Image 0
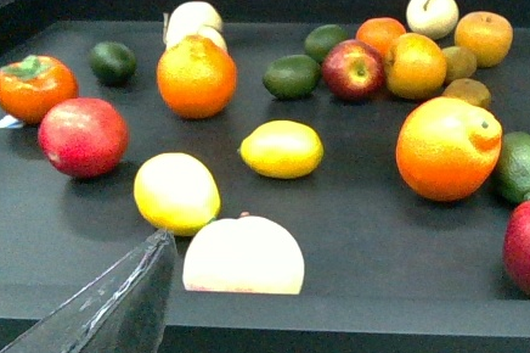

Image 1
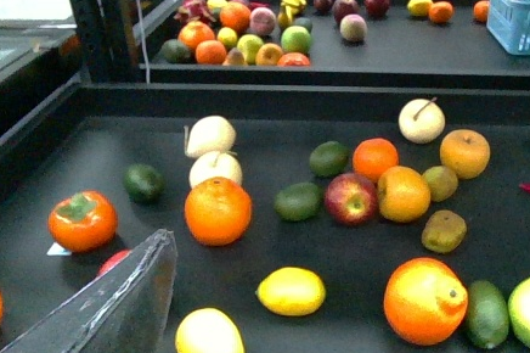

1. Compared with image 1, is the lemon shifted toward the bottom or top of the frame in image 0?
Top
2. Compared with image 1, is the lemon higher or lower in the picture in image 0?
Higher
